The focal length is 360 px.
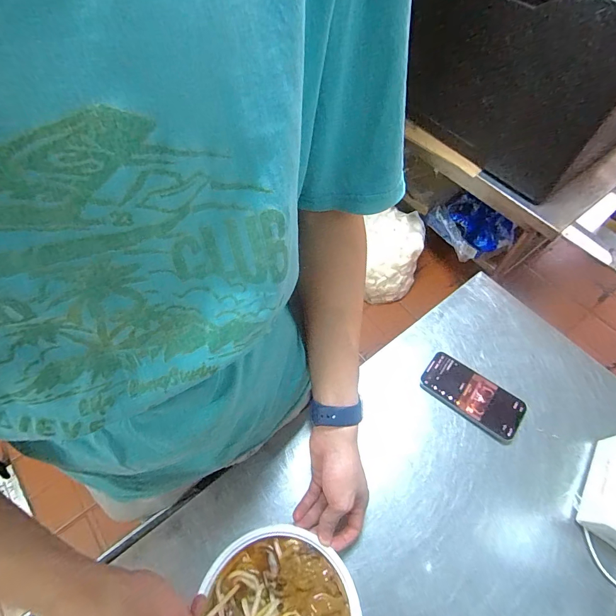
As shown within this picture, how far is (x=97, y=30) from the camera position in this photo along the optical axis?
0.120 metres

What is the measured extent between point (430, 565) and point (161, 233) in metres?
0.491

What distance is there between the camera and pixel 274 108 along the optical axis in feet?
0.564

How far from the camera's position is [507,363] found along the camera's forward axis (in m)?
0.561

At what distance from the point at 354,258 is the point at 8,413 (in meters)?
0.289

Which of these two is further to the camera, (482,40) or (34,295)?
(482,40)

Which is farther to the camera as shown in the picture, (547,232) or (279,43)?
(547,232)

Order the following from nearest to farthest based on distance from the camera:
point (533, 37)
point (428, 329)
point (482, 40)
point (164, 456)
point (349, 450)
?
point (164, 456)
point (349, 450)
point (428, 329)
point (533, 37)
point (482, 40)

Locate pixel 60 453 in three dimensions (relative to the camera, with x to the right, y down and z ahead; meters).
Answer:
(-0.203, 0.119, 0.293)

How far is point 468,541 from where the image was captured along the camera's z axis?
45.0 cm

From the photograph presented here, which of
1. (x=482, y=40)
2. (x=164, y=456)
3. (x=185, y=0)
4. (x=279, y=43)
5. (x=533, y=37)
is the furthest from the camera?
(x=482, y=40)

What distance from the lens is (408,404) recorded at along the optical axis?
530 mm

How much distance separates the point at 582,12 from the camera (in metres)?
0.780

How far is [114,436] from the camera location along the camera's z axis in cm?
27.7

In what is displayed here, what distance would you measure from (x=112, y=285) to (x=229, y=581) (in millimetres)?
368

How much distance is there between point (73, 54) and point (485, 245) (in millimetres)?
1486

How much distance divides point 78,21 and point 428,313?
22.88 inches

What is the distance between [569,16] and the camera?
79.7 cm

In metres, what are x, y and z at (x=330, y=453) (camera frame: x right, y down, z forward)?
(0.024, 0.157, 0.384)

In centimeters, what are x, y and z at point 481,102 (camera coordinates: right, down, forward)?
(51.0, -60.5, 104.9)

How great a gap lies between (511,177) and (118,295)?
121.8 centimetres

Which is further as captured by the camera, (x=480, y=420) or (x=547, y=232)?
(x=547, y=232)

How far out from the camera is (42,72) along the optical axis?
0.120m
